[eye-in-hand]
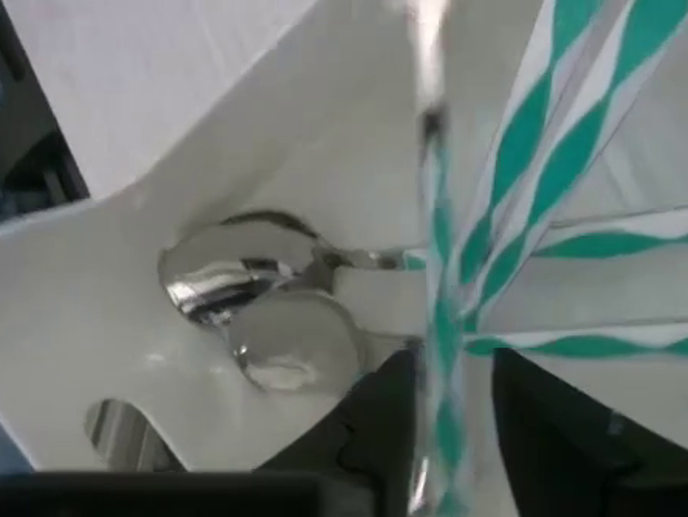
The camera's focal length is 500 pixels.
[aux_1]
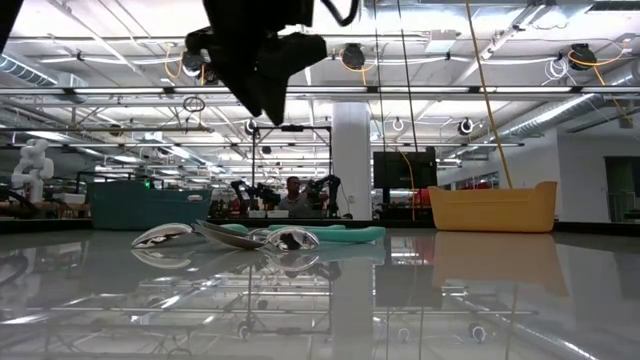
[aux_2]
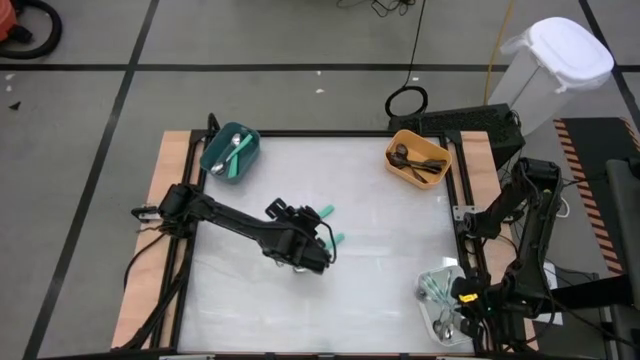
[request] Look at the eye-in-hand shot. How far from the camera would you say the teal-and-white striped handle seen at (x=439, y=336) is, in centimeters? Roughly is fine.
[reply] 14 centimetres
